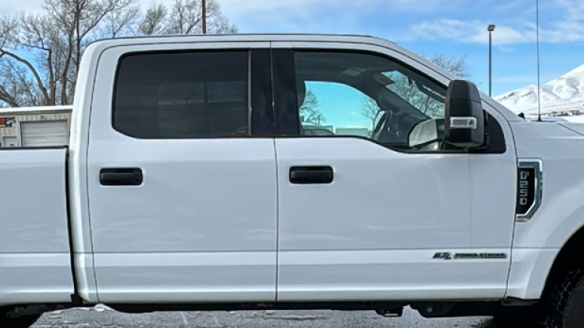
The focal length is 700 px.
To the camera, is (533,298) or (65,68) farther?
(65,68)

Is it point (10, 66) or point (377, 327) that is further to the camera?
point (10, 66)

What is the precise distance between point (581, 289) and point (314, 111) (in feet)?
5.96

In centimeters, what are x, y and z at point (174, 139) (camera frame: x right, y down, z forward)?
(-66, -13, 391)

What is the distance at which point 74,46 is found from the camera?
47.4 metres

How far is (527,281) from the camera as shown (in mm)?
4067

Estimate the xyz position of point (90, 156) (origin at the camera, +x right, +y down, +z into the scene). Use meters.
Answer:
(-1.12, -0.04, 3.82)

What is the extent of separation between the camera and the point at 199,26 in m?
39.7

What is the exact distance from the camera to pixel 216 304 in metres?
3.96

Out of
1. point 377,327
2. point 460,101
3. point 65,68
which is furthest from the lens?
point 65,68

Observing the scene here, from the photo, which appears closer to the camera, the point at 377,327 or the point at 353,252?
the point at 353,252

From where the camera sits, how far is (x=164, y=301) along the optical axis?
12.8 ft

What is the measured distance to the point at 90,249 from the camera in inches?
150

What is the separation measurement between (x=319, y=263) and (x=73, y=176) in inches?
56.9

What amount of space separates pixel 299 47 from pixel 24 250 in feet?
6.44

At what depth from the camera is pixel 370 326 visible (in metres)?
5.93

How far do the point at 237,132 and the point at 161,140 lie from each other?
0.43 metres

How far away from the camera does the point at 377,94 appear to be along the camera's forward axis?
4245 millimetres

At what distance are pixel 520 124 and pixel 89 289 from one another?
8.61 ft

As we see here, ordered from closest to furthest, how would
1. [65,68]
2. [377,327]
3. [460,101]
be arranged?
[460,101] → [377,327] → [65,68]

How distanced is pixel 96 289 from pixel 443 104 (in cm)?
224

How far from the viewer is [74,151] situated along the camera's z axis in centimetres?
382

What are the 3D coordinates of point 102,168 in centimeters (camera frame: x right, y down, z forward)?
(-104, 2, 380)
